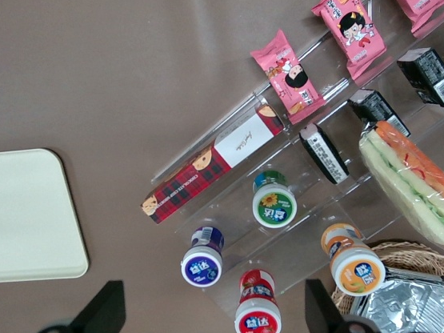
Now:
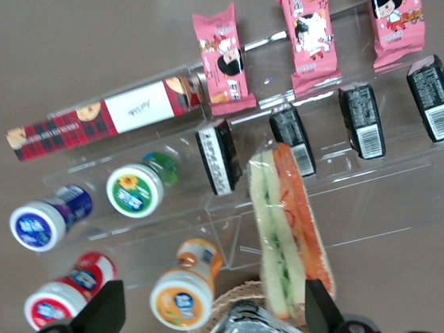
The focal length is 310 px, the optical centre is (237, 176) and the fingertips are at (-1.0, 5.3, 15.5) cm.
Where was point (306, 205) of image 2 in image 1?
[426, 158]
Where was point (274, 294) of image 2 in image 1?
[440, 231]
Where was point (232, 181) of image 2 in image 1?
[345, 167]
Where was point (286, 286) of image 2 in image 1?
out of view
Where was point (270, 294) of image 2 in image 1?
[438, 233]
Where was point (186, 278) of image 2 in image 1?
[357, 251]
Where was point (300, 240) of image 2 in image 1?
[437, 186]
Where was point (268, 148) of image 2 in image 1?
[369, 129]
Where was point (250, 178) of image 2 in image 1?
[367, 158]
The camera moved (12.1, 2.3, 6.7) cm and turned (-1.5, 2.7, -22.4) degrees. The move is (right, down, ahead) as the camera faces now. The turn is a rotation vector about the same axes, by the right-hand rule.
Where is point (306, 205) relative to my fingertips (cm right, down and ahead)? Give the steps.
Same point in image 1: (426, 158)
Lens distortion: small
Corrected for the turn = (426, 158) rotated by (1.5, -2.7, 22.4) degrees = (401, 219)
Parallax in x = 401 - 306 = 95 px
Pixels from centre = 401 - 237 = 164 px
Depth = (focal length × move right - pixels from centre × move ahead) / parallax = (310 × 12.1 - 164 × 6.7) / 95 = (3751 - 1098.8) / 95 = 2652.2 / 95 = 27.9 cm
Right of the camera = (x - centre x) × depth / focal length = (306 - 237) × 27.9 / 310 = 6.2 cm
Down from the camera = (y - centre y) × depth / focal length = (205 - 176) × 27.9 / 310 = 2.6 cm
Offset = (right, down, depth) - fingertips = (6.2, 2.6, 27.9) - (-1.0, 5.3, 15.5) = (7.2, -2.7, 12.4) cm
Between the fingers? no
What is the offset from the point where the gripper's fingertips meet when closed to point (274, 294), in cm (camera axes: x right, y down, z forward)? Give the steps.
Same point in image 1: (440, 231)
Lens distortion: small
Corrected for the turn = (440, 231) rotated by (1.5, -2.7, 22.4) degrees = (386, 289)
Parallax in x = 386 - 274 = 112 px
Pixels from centre = 386 - 237 = 149 px
Depth = (focal length × move right - pixels from centre × move ahead) / parallax = (310 × 12.1 - 149 × 6.7) / 112 = (3751 - 998.3) / 112 = 2752.7 / 112 = 24.6 cm
Right of the camera = (x - centre x) × depth / focal length = (274 - 237) × 24.6 / 310 = 2.9 cm
Down from the camera = (y - centre y) × depth / focal length = (294 - 176) × 24.6 / 310 = 9.4 cm
Offset = (right, down, depth) - fingertips = (2.9, 9.4, 24.6) - (-1.0, 5.3, 15.5) = (3.9, 4.1, 9.1) cm
Between the fingers? no
